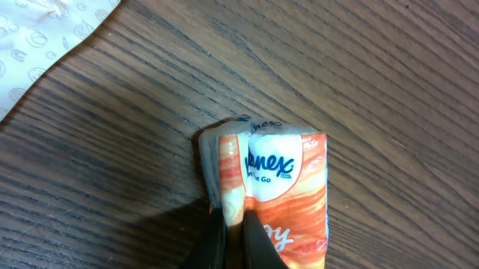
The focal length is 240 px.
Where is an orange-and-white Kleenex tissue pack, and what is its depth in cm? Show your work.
Location: (263, 154)
Endpoints: (209, 193), (326, 191)
Span in the image = sqrt((326 - 209)^2 + (193 - 191)^2) = 117 px
True span ≈ 4.6 cm
Distance from the camera = focal length * true span / span in the image = 240 * 4.6 / 117 = 9.4 cm
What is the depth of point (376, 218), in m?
0.139
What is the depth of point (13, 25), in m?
0.070
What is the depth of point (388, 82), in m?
0.142
